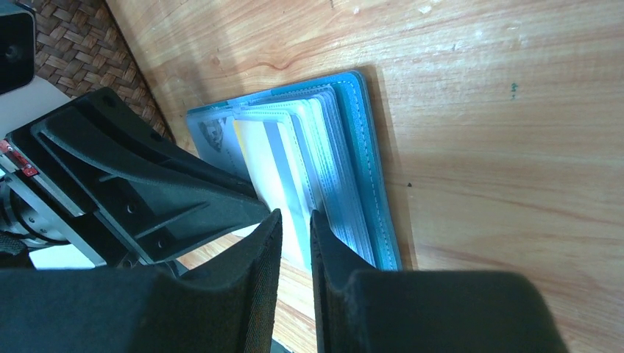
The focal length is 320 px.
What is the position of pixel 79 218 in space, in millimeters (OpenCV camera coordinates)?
(-129, 24, 176)

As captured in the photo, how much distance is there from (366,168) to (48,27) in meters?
0.285

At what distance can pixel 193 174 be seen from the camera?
0.615ft

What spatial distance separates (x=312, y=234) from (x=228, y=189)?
2.69 inches

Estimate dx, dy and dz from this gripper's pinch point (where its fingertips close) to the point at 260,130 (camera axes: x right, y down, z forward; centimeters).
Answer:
(-1.8, -4.1, 0.5)

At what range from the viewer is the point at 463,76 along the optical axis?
0.309ft

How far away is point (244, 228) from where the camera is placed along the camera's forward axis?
20.8cm

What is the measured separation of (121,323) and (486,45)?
10.2cm

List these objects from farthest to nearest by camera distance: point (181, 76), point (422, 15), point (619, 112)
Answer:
1. point (181, 76)
2. point (422, 15)
3. point (619, 112)

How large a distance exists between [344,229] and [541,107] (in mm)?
87

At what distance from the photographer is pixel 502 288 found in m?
0.032

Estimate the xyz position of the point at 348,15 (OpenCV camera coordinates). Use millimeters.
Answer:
(14, -58, 114)

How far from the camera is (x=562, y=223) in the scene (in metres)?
0.091

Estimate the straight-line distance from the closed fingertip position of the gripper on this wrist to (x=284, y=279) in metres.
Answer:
0.114

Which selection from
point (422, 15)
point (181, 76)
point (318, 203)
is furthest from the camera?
point (181, 76)

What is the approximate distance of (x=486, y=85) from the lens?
0.091 meters

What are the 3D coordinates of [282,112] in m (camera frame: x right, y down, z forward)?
(-0.012, -0.027, 0.136)

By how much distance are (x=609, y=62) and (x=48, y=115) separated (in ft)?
0.734

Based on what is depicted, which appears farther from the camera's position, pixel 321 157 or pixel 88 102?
pixel 88 102

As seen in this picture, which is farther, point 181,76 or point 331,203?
point 181,76

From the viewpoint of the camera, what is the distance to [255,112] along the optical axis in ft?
0.504

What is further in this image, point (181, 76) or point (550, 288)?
point (181, 76)

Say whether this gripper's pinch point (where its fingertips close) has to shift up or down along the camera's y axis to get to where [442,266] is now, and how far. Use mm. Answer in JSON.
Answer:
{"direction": "down", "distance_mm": 18}

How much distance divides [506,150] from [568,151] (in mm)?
15

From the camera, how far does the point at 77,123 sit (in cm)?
16.2

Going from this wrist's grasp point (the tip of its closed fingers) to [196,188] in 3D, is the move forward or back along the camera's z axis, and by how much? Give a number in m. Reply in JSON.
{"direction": "forward", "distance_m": 0.024}

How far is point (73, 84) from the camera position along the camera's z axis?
10.01 inches
